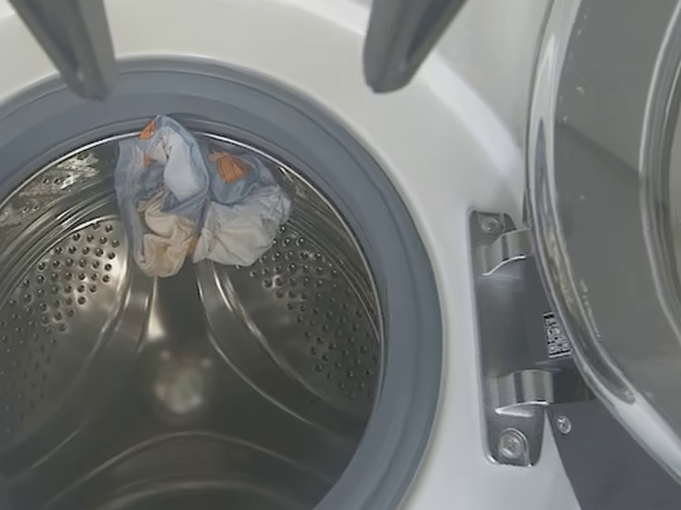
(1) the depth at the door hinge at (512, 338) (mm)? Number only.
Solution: 357
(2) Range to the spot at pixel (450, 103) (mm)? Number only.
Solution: 425
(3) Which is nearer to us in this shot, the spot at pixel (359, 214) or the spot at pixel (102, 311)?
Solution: spot at pixel (359, 214)
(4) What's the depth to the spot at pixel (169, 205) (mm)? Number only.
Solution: 505
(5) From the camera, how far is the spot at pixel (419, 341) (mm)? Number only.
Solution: 360
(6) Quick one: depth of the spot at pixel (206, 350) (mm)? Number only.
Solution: 649
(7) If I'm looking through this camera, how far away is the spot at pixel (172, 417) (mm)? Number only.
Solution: 618
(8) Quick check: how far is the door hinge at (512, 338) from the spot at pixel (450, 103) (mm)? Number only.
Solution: 159
